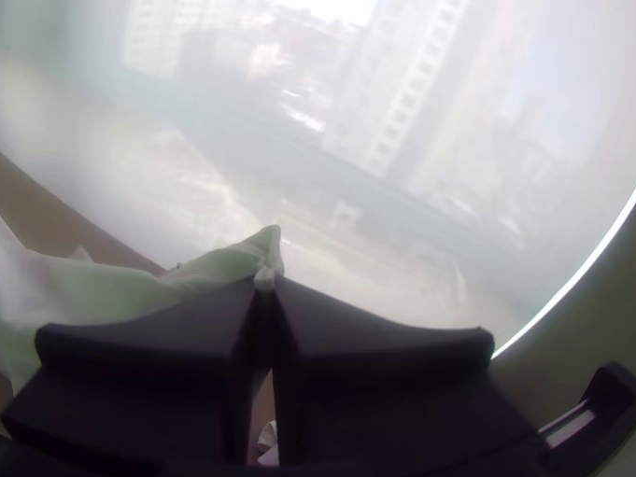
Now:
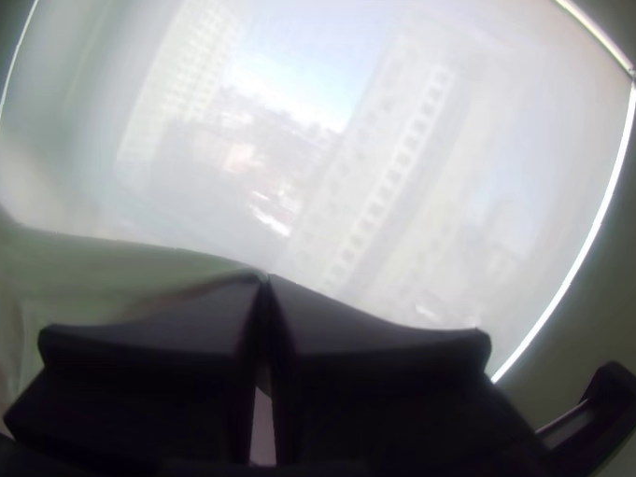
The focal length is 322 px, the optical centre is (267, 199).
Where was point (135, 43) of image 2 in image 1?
out of view
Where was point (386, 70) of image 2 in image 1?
out of view
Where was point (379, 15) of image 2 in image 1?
out of view
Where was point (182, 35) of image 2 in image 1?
out of view
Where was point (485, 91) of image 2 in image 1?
out of view
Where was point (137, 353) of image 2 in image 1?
on the gripper
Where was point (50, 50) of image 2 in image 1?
out of view
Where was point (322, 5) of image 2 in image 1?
out of view
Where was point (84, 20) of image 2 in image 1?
out of view
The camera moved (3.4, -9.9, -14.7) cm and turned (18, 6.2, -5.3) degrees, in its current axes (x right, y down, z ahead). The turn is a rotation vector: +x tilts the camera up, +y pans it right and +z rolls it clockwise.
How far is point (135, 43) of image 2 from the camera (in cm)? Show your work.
Same point in image 1: out of view, so can't triangulate
Estimated depth ~ 72.0 cm
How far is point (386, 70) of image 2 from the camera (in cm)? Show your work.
Same point in image 1: out of view, so can't triangulate
Estimated depth ~ 57.8 cm
